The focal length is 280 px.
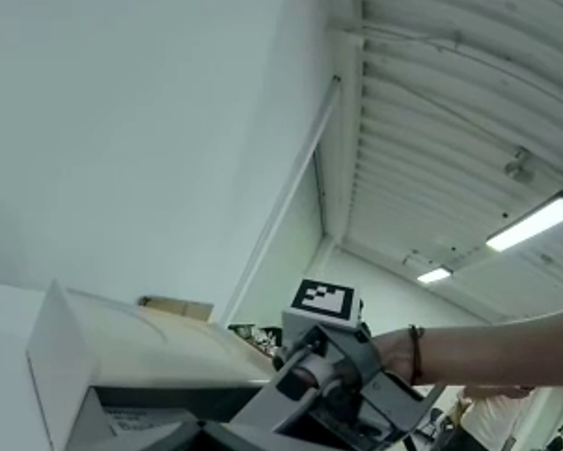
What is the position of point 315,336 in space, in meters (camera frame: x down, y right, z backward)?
(0.093, 0.032, -0.233)

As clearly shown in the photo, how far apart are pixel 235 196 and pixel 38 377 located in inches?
43.12

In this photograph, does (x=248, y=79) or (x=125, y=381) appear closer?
(x=125, y=381)

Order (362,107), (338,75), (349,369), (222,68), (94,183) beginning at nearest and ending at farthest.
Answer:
(349,369)
(94,183)
(222,68)
(338,75)
(362,107)

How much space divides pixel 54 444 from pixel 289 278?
395.3 centimetres

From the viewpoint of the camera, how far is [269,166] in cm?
145.4

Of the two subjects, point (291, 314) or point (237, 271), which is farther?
point (237, 271)

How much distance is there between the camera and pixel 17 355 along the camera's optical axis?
17.1 cm

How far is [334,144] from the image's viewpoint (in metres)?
2.708

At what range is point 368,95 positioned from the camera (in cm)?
229.3

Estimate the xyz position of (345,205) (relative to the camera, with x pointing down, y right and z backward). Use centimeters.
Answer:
(-28.4, 91.0, -416.0)

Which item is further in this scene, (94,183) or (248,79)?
(248,79)

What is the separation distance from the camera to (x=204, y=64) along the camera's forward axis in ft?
2.442

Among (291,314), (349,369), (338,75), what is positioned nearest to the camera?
(349,369)

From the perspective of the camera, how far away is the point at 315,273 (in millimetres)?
5159

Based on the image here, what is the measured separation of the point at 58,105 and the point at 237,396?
55.8cm

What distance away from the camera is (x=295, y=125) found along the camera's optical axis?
1.610 m

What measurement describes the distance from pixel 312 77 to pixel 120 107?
1.317 meters

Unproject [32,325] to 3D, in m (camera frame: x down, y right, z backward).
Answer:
(0.110, -0.290, -0.232)

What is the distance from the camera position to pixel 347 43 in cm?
166.1

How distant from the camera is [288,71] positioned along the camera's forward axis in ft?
4.164

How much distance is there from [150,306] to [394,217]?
384.6 centimetres

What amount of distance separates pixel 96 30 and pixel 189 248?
0.741 meters
